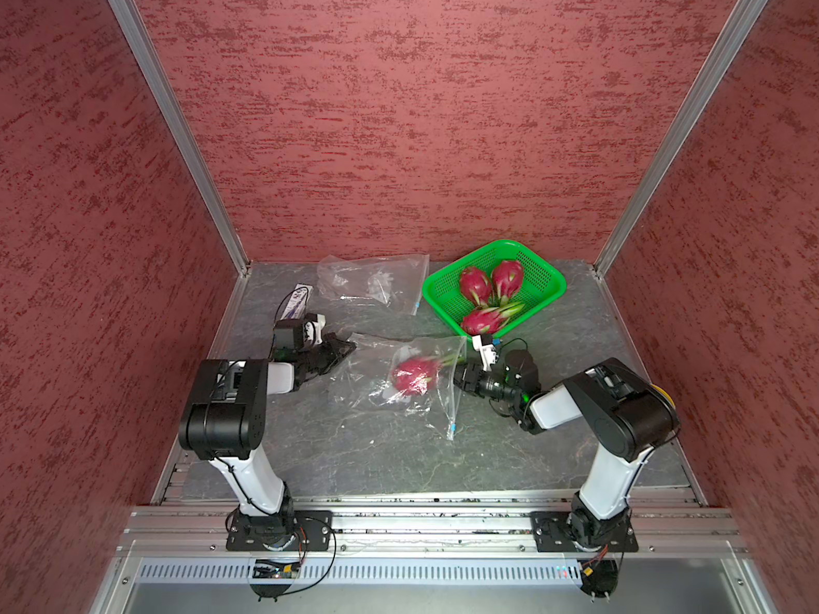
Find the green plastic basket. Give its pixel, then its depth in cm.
(543, 283), 113.0 cm
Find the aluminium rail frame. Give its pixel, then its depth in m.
(395, 524), 0.772 m
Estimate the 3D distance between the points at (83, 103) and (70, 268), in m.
0.29
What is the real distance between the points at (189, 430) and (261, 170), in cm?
74.4
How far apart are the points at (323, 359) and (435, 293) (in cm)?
40.3
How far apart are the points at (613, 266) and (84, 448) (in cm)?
141.2
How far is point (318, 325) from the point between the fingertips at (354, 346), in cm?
10.9
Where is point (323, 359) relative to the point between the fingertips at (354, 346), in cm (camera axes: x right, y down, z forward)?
-5.9, 1.9, -10.2
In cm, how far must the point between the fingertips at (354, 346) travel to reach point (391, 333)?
13.2
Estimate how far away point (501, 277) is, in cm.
110.9
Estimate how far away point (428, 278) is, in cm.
108.6
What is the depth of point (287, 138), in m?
0.93
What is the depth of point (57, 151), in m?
0.60
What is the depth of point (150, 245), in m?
0.82
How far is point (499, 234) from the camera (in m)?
1.16
